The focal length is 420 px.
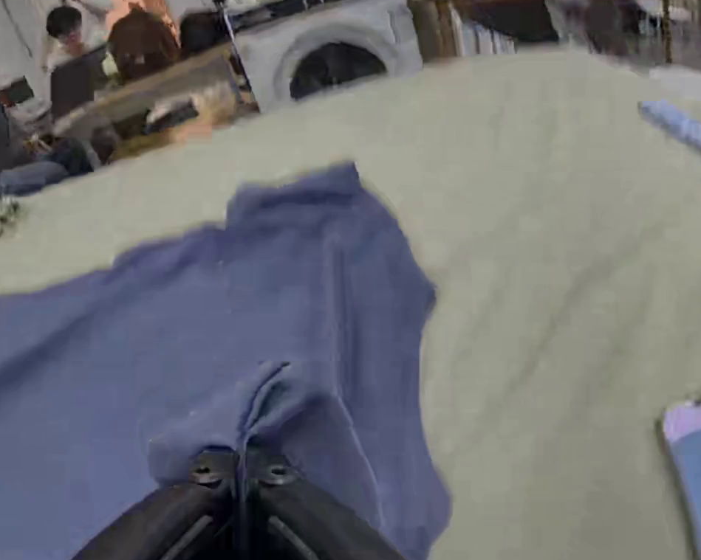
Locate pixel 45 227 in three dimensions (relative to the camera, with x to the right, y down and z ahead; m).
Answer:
(-0.586, -0.103, 0.659)

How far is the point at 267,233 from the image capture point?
1.385 ft

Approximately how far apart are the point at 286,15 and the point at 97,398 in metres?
1.310

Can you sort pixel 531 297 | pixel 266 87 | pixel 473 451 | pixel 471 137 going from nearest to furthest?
pixel 473 451
pixel 531 297
pixel 471 137
pixel 266 87

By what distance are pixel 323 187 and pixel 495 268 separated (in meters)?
0.204

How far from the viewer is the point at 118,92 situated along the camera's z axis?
127.4 centimetres

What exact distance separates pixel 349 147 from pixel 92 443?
462mm

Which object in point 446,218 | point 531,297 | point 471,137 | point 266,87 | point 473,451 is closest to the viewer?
point 473,451

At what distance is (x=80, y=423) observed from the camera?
0.271 meters

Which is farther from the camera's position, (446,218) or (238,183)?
(238,183)

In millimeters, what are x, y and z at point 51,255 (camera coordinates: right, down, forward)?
(-470, -38, 547)

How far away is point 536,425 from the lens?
22.7 cm

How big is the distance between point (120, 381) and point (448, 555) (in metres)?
0.262

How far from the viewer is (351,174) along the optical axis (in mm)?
454

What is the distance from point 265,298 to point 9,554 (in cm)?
28.1

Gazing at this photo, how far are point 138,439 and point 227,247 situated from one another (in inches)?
8.72

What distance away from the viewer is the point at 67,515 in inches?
8.27

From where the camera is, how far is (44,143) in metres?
1.440

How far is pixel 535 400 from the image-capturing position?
9.41 inches

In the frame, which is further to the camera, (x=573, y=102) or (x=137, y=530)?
(x=573, y=102)

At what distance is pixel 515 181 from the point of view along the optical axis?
0.403 m

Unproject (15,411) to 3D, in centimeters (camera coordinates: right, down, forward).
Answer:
(-28.7, 12.4, 27.6)

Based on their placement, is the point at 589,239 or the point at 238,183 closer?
the point at 589,239
